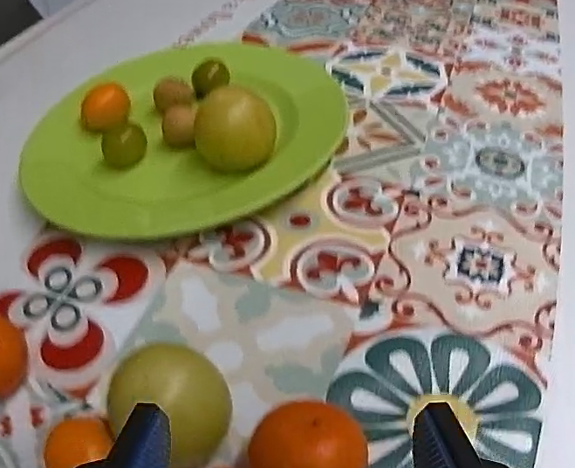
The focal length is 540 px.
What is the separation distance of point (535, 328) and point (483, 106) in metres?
0.193

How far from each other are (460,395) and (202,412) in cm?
10.7

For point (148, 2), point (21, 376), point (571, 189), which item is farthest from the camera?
point (148, 2)

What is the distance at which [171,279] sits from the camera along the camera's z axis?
269 mm

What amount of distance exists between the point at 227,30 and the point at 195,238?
0.278 m

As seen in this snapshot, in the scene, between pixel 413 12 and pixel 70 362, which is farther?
pixel 413 12

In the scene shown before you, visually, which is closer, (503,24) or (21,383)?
(21,383)

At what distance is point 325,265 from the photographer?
26.7 centimetres

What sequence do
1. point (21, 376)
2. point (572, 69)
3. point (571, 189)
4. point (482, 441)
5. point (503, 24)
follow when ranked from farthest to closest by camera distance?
point (503, 24) > point (572, 69) > point (571, 189) > point (21, 376) > point (482, 441)

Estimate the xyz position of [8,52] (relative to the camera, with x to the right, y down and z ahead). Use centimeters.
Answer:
(-31.4, -20.9, 52.7)

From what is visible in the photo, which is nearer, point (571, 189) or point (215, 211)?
point (215, 211)

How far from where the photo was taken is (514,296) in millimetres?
245

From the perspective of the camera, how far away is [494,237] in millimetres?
273

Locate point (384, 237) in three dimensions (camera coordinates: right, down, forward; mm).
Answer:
(51, 1, 279)

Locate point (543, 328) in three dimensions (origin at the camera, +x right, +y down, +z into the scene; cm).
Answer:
(12.0, 4.3, 23.0)

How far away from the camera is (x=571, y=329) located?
0.746 ft

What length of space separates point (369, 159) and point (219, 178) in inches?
3.61

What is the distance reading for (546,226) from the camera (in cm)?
27.7

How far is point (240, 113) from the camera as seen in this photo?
293 mm

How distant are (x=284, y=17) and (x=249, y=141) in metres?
0.261

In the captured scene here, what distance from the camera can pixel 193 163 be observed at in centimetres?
32.9

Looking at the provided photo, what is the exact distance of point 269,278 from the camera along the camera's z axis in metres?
0.264

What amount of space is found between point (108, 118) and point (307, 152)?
148mm
